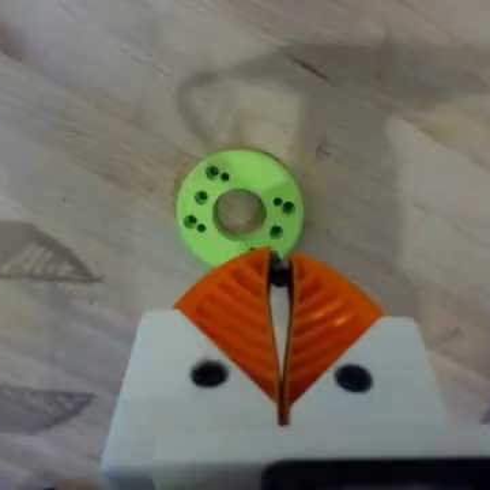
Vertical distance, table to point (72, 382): 0.0cm
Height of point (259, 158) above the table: 1.8cm
